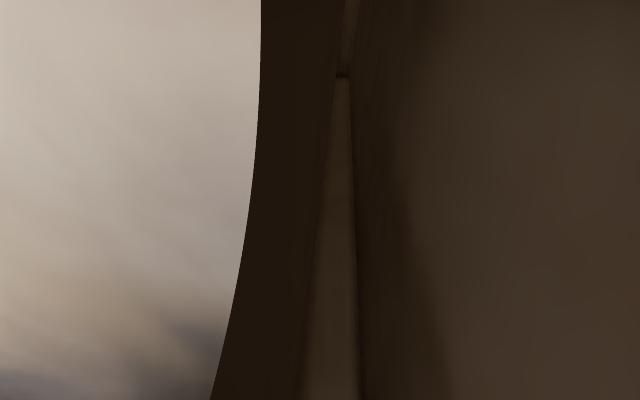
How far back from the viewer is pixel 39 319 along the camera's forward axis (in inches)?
22.43

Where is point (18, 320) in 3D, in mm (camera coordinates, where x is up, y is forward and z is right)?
(-233, 577, -584)

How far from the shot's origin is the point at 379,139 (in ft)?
3.79

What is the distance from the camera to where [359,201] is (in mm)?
1534

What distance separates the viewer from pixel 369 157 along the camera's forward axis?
1.37m

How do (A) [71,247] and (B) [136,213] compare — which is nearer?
(B) [136,213]

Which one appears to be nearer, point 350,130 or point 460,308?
point 460,308

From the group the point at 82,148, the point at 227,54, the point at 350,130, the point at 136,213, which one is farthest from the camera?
the point at 350,130

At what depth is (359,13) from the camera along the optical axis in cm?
378.5

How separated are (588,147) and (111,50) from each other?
0.42m

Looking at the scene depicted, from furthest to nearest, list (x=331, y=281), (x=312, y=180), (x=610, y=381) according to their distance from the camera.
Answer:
(x=331, y=281)
(x=610, y=381)
(x=312, y=180)

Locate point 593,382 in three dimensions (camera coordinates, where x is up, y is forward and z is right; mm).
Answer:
(-122, 199, 183)

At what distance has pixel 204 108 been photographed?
31.6 centimetres

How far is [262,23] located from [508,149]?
374 mm

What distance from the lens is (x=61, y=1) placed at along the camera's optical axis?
10.61 inches

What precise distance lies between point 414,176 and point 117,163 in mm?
536

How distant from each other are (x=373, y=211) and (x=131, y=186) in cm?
84.3

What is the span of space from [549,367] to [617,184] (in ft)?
0.49

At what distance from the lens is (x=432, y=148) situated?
1.836 feet

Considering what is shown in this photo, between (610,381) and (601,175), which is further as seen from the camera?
(601,175)

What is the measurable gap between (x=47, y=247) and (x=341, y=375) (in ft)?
2.79

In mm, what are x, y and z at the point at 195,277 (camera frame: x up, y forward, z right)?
(-122, 469, -196)

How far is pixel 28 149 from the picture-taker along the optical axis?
14.15 inches
